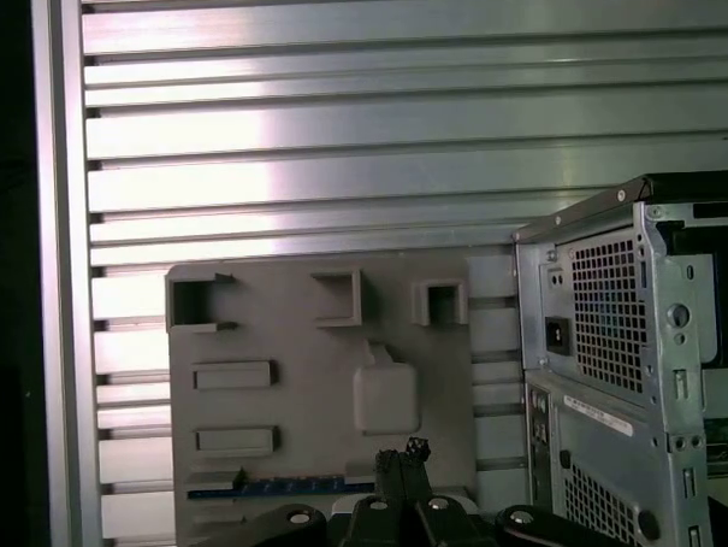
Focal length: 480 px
<question>At what distance from the camera does the grey holder block at (323, 352) appear, in mm?</question>
<answer>342 mm</answer>
<question>At what distance from the camera does the spot at pixel (657, 288) appear, in mm?</question>
<answer>183 mm</answer>
<question>At what distance from the camera does the spot at pixel (235, 490) appear, in mm?</question>
<answer>318 mm</answer>
<question>At what distance from the camera does the open computer case at (611, 352) appear, in mm?</question>
<answer>248 mm</answer>
<question>At what distance from the camera does the spot at pixel (353, 462) appear, in mm?</question>
<answer>338 mm</answer>
<question>At what distance from the camera does the spot at pixel (473, 312) appear, in mm?</question>
<answer>353 mm</answer>
<question>Checking: how far is the spot at pixel (332, 405) from my camera right now, in mm?</question>
<answer>340 mm</answer>
<question>Tell me the distance between the camera and the spot at pixel (491, 190). Use mm.</question>
<answer>357 mm</answer>
